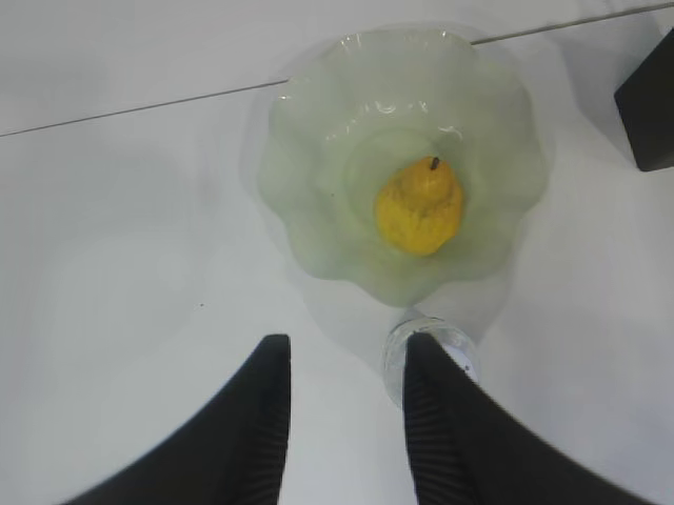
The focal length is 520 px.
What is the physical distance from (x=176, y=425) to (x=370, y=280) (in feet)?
0.655

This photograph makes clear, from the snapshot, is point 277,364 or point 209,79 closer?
point 277,364

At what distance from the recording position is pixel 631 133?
1.396 feet

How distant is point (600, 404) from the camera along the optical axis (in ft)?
1.299

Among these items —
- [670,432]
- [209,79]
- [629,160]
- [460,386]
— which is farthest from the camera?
[209,79]

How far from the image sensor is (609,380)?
39.8cm

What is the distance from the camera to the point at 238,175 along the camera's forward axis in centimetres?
46.3

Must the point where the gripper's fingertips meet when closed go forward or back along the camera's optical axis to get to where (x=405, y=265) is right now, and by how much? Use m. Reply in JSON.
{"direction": "forward", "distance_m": 0.295}

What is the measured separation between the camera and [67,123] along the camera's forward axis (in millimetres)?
494

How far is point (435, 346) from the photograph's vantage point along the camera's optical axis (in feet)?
0.362

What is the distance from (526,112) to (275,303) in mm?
251

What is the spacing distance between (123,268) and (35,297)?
83 millimetres

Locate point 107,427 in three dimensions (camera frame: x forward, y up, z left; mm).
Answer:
(433, -159, 190)

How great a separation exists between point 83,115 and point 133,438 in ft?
0.969

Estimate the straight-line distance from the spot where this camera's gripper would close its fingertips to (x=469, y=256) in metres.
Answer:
0.288

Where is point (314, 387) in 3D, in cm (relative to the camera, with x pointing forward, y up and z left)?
(42.1, -12.3, 1.9)

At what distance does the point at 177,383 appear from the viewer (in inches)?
17.06

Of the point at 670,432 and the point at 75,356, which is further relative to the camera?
the point at 75,356

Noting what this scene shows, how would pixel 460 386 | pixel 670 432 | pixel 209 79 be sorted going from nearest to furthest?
1. pixel 460 386
2. pixel 670 432
3. pixel 209 79

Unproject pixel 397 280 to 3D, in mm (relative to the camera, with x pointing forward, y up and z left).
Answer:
(403, -35, -47)

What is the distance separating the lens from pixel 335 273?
1.285ft

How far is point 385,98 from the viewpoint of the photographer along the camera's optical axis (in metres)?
0.447

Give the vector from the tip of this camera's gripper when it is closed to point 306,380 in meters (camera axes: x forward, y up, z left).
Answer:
(0.302, -0.086, 0.027)

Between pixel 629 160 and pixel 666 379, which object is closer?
pixel 666 379

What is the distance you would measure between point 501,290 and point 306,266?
160mm

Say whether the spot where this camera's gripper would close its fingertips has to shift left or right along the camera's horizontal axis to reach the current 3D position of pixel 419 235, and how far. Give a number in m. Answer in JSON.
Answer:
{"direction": "right", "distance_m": 0.058}

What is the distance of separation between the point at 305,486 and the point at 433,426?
1.173 feet
